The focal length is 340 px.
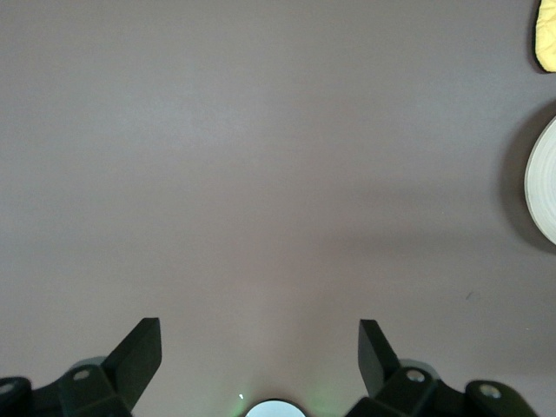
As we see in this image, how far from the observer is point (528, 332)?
0.666 m

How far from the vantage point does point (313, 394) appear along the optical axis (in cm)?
71.4

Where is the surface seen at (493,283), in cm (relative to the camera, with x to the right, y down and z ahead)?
(41.6, 13.9, 65.2)

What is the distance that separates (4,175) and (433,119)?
0.824 m

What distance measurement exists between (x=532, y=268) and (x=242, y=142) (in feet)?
1.981

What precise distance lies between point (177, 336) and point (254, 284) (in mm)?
203

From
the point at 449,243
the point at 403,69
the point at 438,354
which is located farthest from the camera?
the point at 438,354

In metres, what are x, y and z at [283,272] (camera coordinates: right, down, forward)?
(0.006, 0.119, 0.667)

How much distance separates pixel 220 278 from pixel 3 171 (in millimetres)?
474

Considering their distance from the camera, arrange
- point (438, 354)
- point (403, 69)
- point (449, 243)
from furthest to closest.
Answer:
point (438, 354), point (449, 243), point (403, 69)

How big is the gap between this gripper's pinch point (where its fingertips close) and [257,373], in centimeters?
61.6

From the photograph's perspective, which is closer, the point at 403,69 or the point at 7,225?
the point at 403,69

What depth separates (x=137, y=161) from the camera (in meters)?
0.640

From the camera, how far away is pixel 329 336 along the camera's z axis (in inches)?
27.08

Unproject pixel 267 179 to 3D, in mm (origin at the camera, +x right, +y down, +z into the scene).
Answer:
(-26, -62, 634)

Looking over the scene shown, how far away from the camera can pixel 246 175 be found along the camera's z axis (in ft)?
2.081

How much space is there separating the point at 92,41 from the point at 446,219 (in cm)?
72.9

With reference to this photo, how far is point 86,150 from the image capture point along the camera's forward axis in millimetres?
641

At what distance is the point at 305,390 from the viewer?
0.713m

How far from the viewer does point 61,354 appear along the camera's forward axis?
72.5 cm

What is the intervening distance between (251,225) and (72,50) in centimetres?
45.7

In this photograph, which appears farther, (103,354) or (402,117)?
(103,354)

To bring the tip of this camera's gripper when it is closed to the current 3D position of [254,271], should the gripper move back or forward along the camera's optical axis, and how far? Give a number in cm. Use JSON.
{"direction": "forward", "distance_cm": 50.5}

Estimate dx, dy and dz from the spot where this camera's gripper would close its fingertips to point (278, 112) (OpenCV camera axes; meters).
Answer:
(0.006, -0.243, 0.446)

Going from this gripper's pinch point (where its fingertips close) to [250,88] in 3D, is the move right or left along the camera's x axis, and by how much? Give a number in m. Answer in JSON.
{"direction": "left", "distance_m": 0.044}

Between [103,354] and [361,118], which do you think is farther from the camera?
[103,354]

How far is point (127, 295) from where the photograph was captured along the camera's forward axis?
693 millimetres
